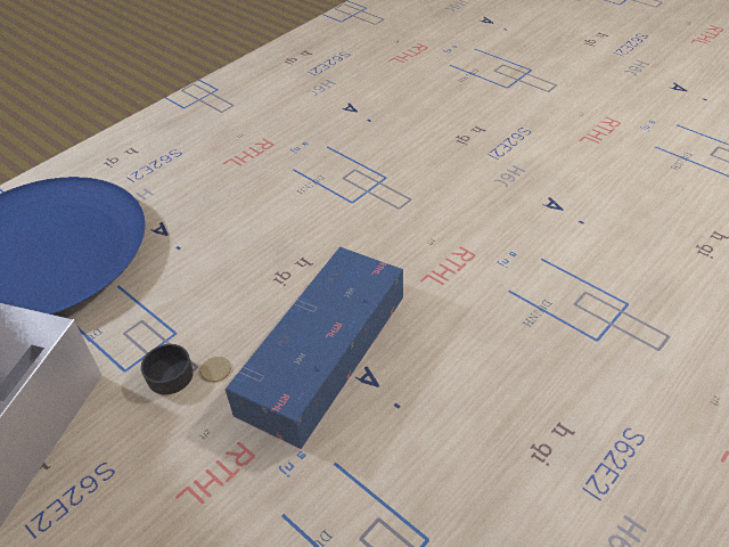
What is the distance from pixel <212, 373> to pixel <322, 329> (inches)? 3.9 inches
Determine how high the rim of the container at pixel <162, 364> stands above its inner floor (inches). 0.5 inches
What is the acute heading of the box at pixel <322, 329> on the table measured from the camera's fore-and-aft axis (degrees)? 31 degrees
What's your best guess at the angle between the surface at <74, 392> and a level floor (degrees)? 90 degrees
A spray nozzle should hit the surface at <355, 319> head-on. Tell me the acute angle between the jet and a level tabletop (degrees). 90 degrees
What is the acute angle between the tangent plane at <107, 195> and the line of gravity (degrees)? 59 degrees
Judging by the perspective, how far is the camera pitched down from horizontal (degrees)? 46 degrees
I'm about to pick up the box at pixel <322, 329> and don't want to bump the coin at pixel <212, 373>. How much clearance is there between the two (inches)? 1.1 inches
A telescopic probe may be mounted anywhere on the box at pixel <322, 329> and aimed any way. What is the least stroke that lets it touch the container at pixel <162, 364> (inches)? 2.0 inches
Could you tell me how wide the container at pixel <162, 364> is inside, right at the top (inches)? 1.4 inches
